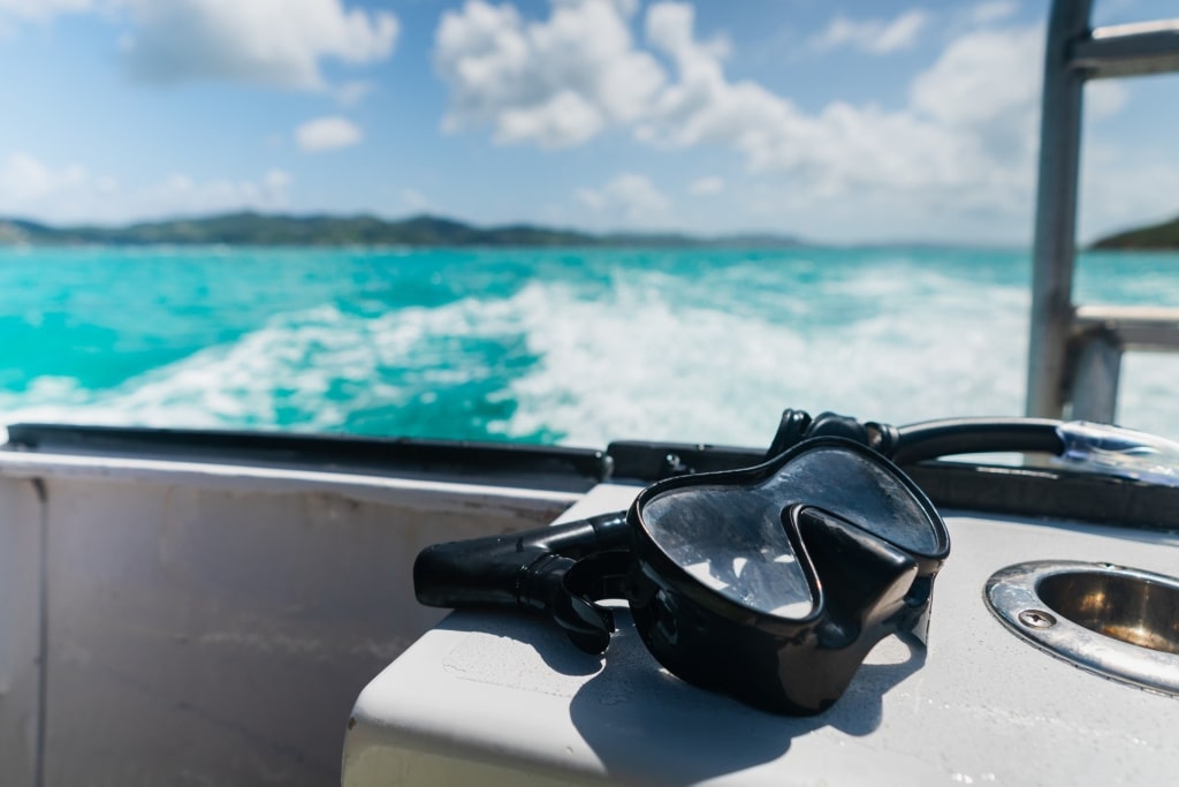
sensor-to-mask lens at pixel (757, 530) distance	508 millimeters.
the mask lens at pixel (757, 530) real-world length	135 millimeters.
